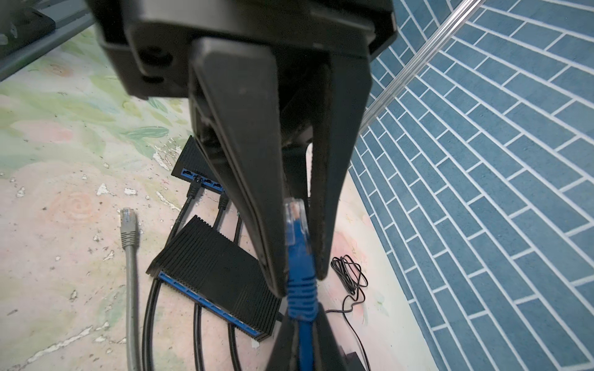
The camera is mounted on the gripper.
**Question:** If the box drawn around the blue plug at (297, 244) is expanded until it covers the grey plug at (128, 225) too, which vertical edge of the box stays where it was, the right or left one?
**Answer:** right

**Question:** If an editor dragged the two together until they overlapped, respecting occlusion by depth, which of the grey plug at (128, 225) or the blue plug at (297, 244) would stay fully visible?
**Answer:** the blue plug

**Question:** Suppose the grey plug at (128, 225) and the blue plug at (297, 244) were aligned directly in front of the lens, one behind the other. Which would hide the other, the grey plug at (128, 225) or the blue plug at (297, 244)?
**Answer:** the blue plug

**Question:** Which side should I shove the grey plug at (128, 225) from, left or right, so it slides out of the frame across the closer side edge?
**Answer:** right

